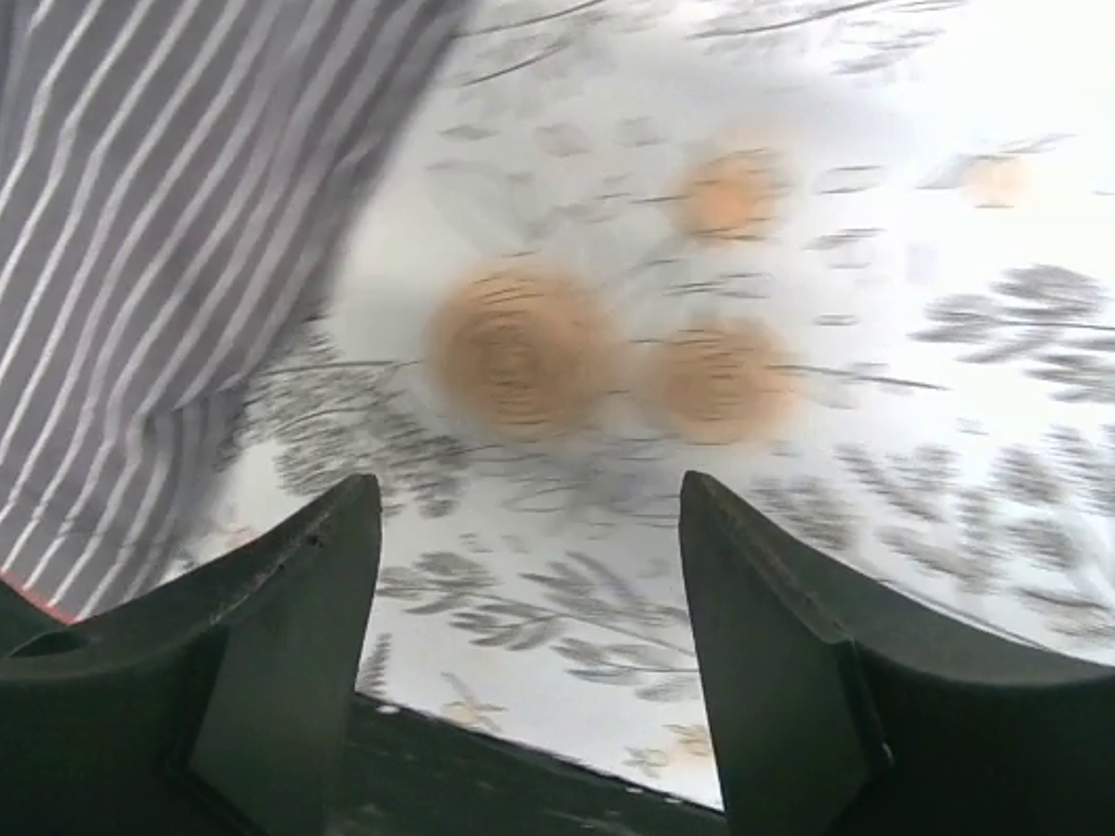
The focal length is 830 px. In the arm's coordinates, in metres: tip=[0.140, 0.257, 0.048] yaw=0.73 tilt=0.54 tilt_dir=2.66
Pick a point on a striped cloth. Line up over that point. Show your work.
Striped cloth: pixel (192, 59)
Where the gripper would land: (566, 417)
Offset right in the image ~ -0.079 m
Offset up in the image ~ 0.075 m
Image right, in the arm's axes = (cos(yaw), sin(yaw)) = (cos(0.73), sin(0.73)) = (0.745, 0.667)
Image up, in the arm's axes = (-sin(yaw), cos(yaw)) = (-0.667, 0.745)
Move = offset right * image right + offset up * image up = -0.079 * (0.745, 0.667) + 0.075 * (-0.667, 0.745) = (-0.109, 0.003) m
New position = tip + move = (0.140, 0.257) + (-0.109, 0.003) = (0.031, 0.260) m
Length of the move = sqrt((-0.109)**2 + 0.003**2) = 0.109 m
Lined up before the move (within 0.02 m)? 0.109 >= 0.02, so no
